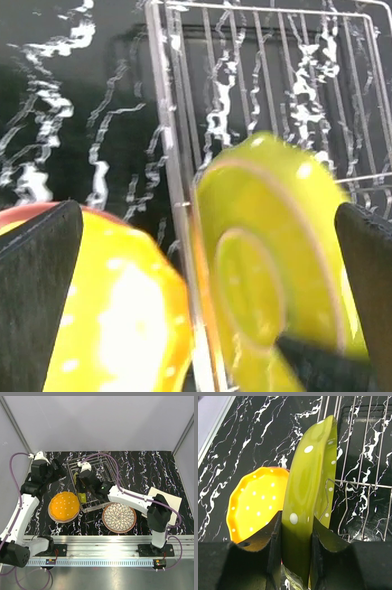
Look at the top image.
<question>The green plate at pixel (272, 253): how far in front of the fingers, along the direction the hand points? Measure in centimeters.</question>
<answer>3.5 cm</answer>
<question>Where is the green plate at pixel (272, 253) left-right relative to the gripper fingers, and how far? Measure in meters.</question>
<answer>0.032 m right</answer>
